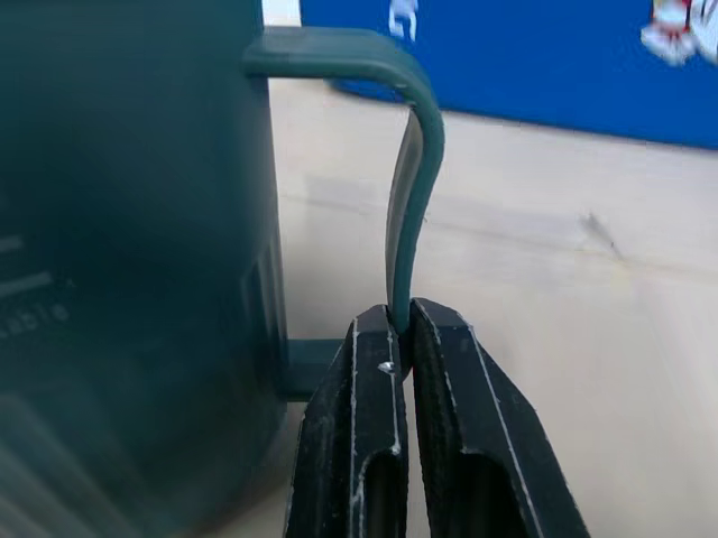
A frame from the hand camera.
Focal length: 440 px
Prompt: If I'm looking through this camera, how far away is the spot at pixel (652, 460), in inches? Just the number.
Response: 4.3

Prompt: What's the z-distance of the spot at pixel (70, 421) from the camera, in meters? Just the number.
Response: 0.066

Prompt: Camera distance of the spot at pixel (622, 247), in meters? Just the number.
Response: 0.180

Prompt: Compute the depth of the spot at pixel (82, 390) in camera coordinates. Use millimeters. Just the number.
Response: 65

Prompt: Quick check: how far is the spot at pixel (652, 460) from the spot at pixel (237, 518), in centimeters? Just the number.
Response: 10.2

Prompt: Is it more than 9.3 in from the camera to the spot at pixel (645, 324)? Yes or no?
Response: No

